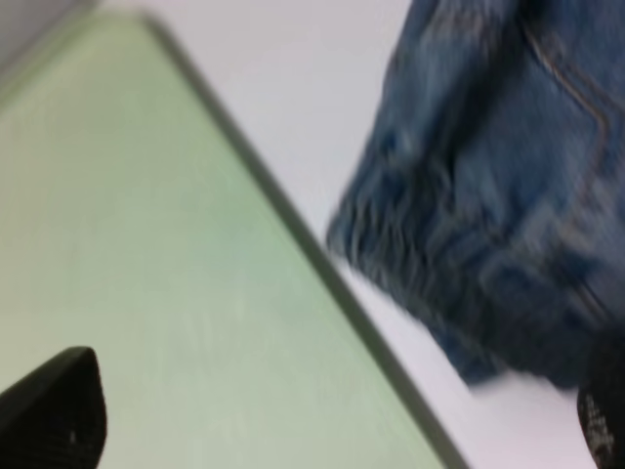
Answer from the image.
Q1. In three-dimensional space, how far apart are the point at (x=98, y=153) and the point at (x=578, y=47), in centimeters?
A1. The estimated distance from the point at (x=578, y=47) to the point at (x=98, y=153) is 23.7 cm.

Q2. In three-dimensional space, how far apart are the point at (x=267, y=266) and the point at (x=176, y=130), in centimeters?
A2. The estimated distance from the point at (x=176, y=130) to the point at (x=267, y=266) is 8.6 cm.

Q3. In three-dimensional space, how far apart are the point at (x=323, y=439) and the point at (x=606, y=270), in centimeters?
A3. The estimated distance from the point at (x=606, y=270) to the point at (x=323, y=439) is 14.6 cm.

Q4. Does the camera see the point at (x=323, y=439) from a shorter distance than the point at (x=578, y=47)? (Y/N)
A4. N

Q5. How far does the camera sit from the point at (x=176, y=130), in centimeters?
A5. Seen from the camera, the point at (x=176, y=130) lies at a depth of 30.8 cm.

